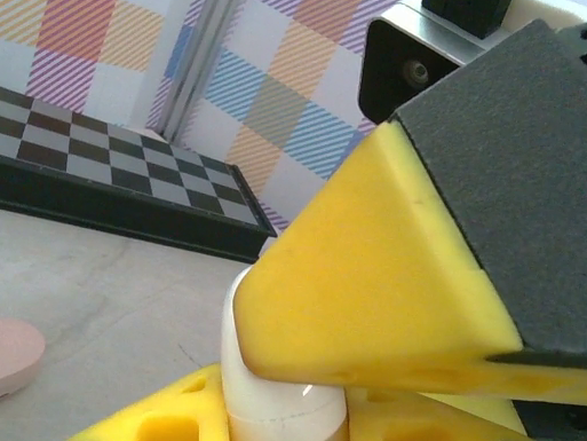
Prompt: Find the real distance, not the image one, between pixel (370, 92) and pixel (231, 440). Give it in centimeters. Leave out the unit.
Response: 12.3

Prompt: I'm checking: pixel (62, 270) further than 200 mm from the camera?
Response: Yes

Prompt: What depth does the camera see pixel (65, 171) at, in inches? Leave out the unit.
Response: 15.6

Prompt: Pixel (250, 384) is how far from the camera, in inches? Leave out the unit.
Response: 2.6

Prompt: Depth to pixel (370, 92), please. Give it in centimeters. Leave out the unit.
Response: 15.6

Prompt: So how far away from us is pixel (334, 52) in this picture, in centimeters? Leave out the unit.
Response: 65.2

